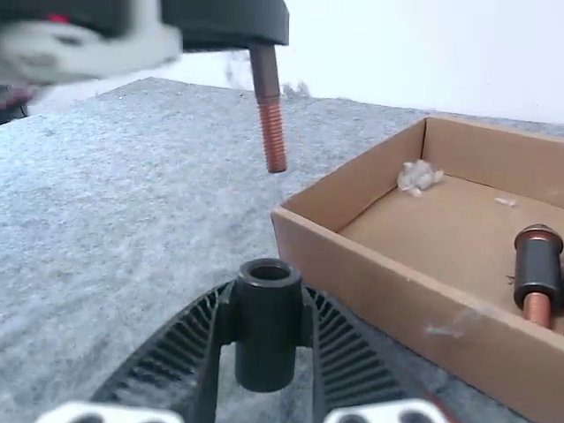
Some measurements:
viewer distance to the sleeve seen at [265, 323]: 11.6 cm
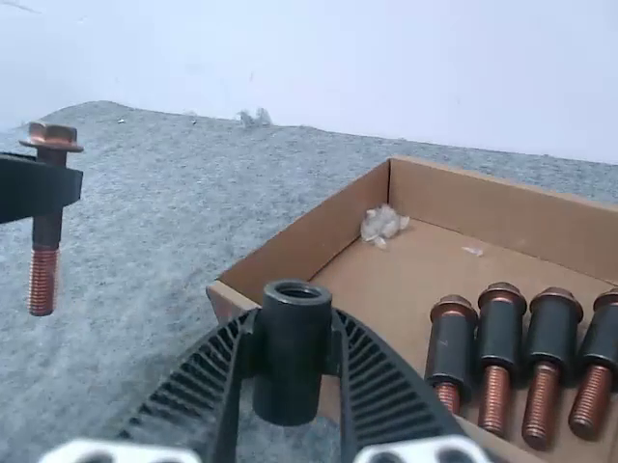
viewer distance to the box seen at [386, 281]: 26.5 cm
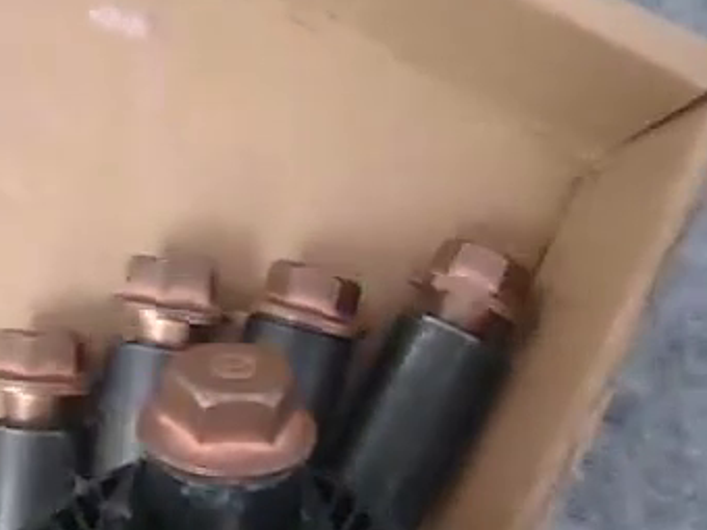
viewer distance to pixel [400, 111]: 19.5 cm
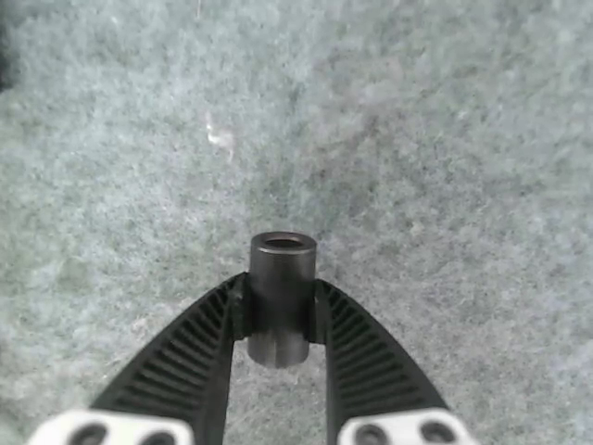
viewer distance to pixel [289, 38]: 12.7 cm
